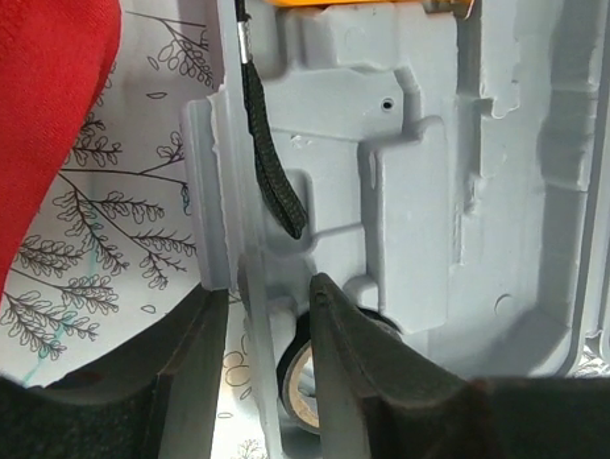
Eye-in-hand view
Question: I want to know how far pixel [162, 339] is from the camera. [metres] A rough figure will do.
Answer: 0.09 m

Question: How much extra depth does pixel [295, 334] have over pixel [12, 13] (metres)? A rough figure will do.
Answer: 0.06 m

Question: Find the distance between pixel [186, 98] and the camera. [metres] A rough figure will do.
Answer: 0.13 m

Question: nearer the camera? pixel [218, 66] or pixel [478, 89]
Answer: pixel [218, 66]

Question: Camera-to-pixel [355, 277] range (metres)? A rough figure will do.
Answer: 0.15 m

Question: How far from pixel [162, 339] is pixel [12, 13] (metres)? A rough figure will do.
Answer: 0.07 m

